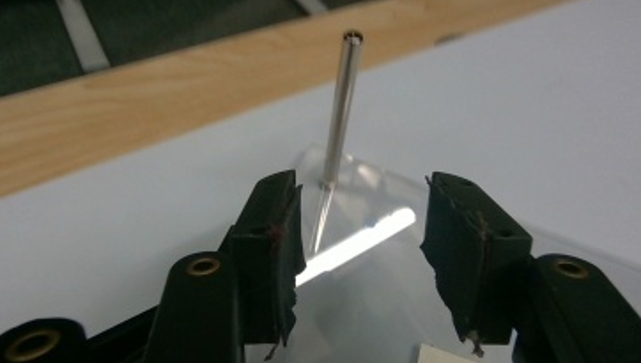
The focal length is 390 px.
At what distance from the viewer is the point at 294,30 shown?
0.883 ft

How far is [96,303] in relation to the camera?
128 millimetres

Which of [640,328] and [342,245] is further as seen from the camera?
[342,245]

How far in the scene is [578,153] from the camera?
0.193 m

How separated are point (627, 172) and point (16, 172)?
29.5cm

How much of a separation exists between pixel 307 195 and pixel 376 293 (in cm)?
4.9

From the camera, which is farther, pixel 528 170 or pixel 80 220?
pixel 528 170

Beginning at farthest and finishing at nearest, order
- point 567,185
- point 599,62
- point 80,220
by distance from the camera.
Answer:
point 599,62 → point 567,185 → point 80,220

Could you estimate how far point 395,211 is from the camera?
0.162m

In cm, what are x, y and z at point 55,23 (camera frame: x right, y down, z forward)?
(-84.0, -50.1, 124.2)

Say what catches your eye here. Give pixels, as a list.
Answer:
- thin silver metal post (342, 112)

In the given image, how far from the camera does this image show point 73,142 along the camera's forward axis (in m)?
0.193

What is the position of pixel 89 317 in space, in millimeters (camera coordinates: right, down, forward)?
(-76, 45, 125)

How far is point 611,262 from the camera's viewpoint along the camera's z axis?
15.6 centimetres

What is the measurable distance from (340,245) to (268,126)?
0.230 feet

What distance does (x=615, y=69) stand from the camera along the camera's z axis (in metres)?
0.244

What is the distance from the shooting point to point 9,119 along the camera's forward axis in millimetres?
198

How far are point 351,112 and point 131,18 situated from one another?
136.3cm
